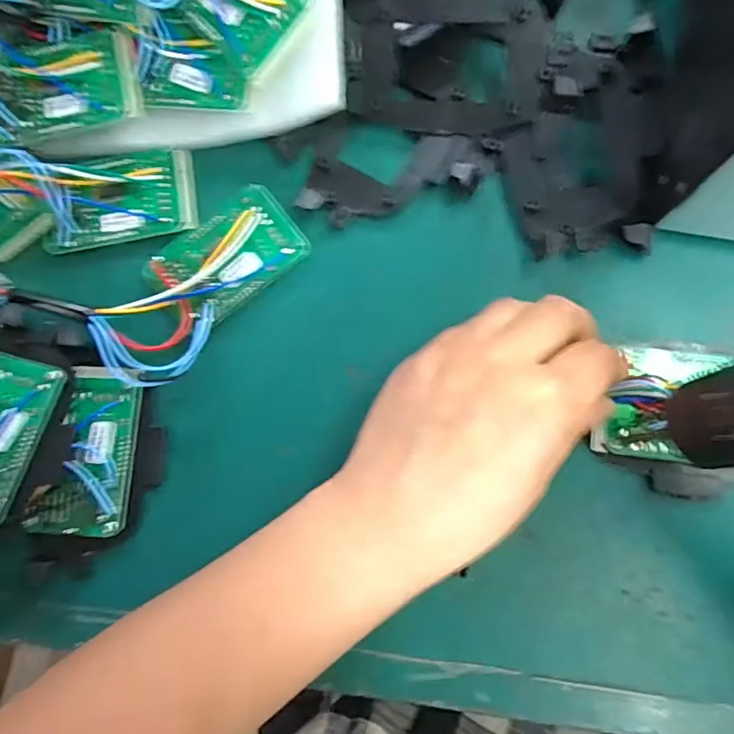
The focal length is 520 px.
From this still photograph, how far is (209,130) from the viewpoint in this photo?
0.907 feet

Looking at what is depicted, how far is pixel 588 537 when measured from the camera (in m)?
0.238

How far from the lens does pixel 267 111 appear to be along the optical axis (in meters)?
0.266

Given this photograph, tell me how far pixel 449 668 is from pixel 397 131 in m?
0.265

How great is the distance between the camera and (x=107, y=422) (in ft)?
0.850

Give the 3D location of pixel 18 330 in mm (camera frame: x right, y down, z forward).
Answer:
(-174, -18, 259)

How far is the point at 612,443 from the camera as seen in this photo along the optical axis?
9.35 inches

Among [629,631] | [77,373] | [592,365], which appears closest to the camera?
[592,365]

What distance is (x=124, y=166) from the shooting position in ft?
0.909

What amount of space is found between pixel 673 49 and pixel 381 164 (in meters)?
0.163

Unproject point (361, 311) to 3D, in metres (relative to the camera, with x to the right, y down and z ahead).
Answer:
(-0.003, -0.029, 0.267)

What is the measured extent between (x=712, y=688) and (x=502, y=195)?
243 mm

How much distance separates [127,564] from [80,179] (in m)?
0.197

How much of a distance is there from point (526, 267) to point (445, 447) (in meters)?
0.123

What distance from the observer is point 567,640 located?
0.235m

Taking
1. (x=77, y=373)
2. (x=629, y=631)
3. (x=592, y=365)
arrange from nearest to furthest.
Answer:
(x=592, y=365) → (x=629, y=631) → (x=77, y=373)

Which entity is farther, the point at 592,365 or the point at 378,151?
the point at 378,151

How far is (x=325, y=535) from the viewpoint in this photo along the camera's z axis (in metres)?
0.193

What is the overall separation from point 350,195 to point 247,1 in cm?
10.3

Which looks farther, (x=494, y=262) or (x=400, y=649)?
(x=494, y=262)

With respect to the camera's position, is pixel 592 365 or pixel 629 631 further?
pixel 629 631

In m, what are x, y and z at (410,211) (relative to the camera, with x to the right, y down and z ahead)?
(0.022, -0.080, 0.268)

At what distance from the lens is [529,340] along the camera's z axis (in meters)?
0.200
